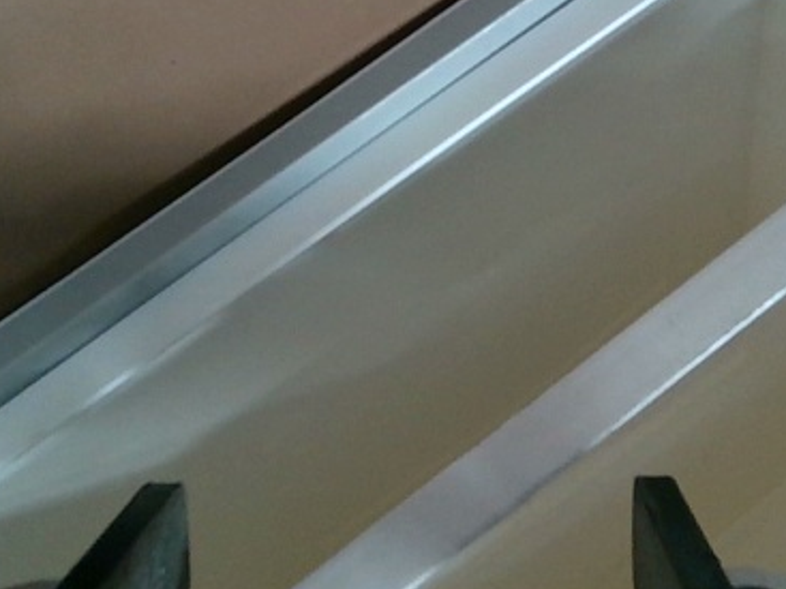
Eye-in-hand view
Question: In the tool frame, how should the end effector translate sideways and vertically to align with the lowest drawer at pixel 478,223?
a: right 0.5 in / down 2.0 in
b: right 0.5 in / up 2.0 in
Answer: b: right 0.5 in / up 2.0 in

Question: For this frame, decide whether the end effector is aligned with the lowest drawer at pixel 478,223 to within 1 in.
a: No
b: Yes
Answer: a: No

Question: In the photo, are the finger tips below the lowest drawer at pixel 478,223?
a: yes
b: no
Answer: a: yes

